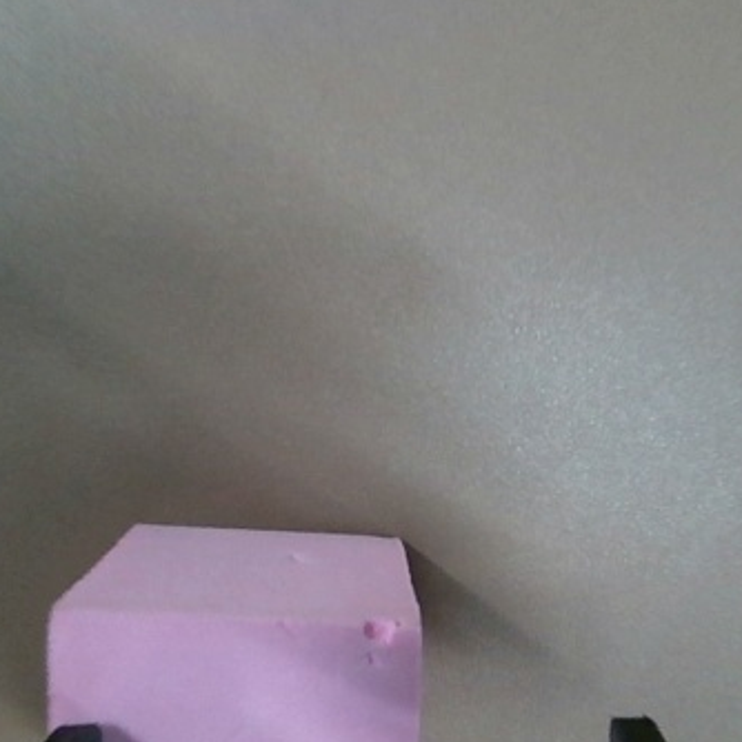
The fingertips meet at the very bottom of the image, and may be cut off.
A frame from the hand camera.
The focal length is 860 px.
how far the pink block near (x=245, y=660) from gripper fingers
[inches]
1.3 inches.
